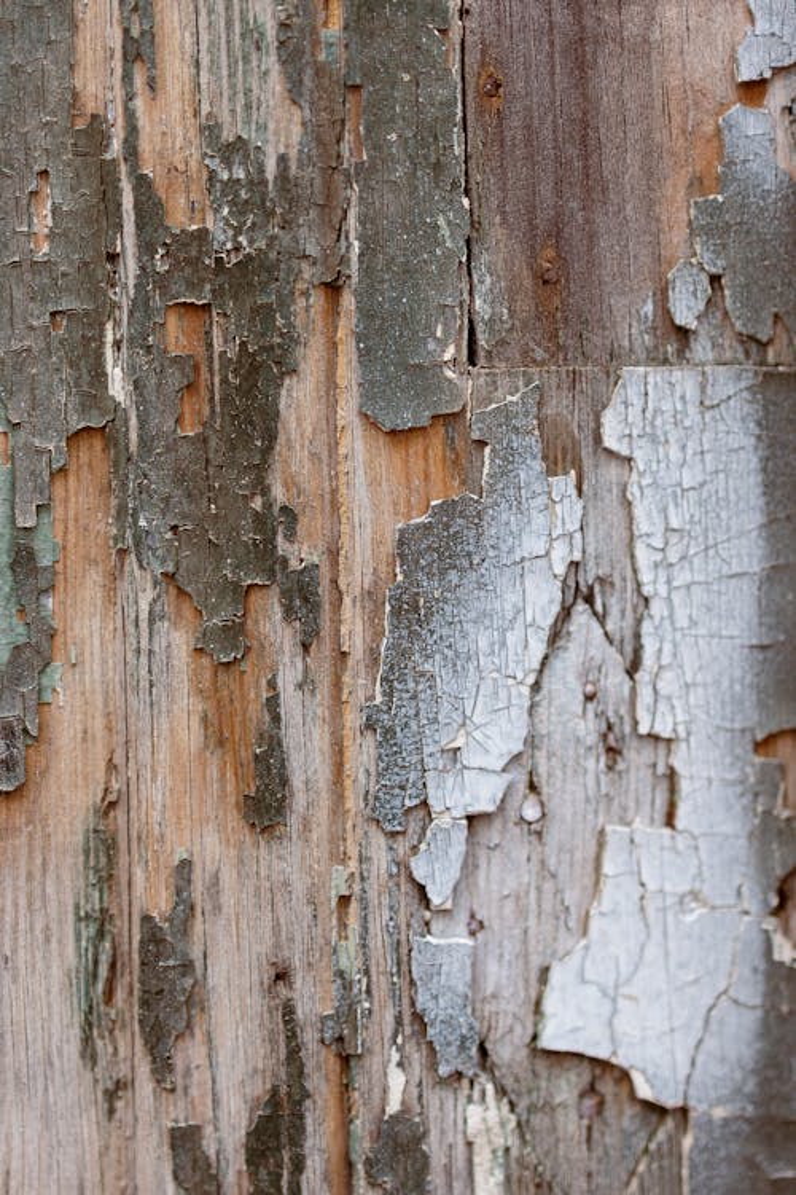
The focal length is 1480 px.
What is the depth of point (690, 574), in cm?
47.6
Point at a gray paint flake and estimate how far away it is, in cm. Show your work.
Position in the image: (473, 625)
Opposite edges: (454, 878), (535, 386)
Apparent span = √((535 - 454)² + (878 - 386)²) = 499 px
Actual span ≈ 16.0 cm
Depth = focal length × actual span / apparent span = 1480 × 16.0 / 499 = 47.5 cm
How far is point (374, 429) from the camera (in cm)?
47.9
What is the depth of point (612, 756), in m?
0.477
